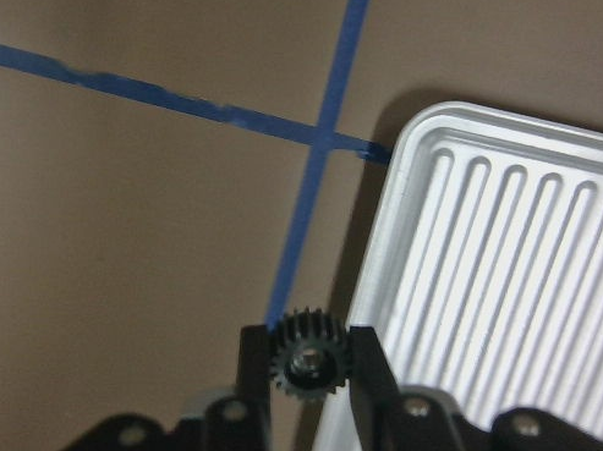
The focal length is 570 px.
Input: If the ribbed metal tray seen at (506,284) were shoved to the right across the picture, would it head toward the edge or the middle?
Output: the edge
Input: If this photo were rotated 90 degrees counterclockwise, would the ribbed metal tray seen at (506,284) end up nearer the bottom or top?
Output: top
